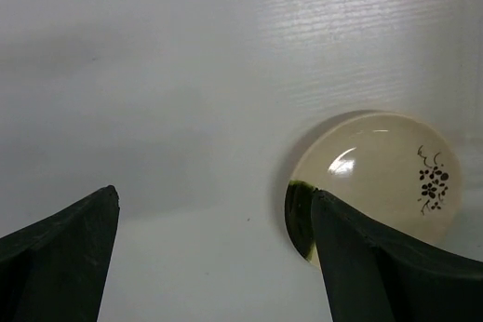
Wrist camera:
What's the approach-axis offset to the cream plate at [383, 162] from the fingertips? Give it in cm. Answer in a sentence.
Counting only the direction the gripper points, the cream plate at [383, 162] is ahead of the jaw tips by 10.7 centimetres.
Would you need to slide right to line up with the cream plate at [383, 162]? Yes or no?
yes
